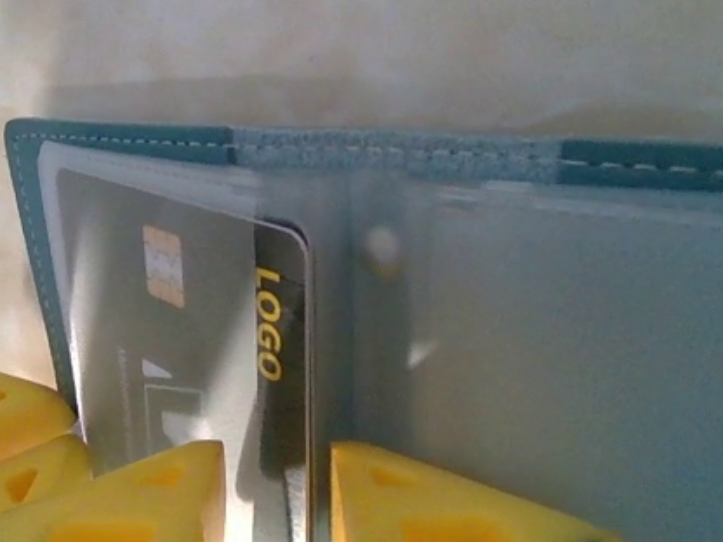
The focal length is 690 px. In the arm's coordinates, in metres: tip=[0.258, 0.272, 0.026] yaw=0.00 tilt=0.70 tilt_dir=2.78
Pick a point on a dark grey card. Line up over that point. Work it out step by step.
Dark grey card: at (169, 350)
Spot straight below the gripper: (277, 475)
Offset right in the picture: about -0.018 m
Offset up in the picture: about 0.014 m
Picture right, in the arm's axes = (cos(yaw), sin(yaw)) = (cos(0.00), sin(0.00)) = (1.000, 0.000)
Picture up, in the arm's axes = (-sin(yaw), cos(yaw)) = (0.000, 1.000)
Move = offset right * picture right + offset up * picture up = -0.018 * (1.000, 0.000) + 0.014 * (0.000, 1.000) = (-0.018, 0.014) m
Target = tip + move = (0.258, 0.272) + (-0.018, 0.014) = (0.240, 0.286) m
Distance to move = sqrt((-0.018)^2 + 0.014^2) = 0.023 m
Lined up already (within 0.02 m)? 0.023 >= 0.02, so no
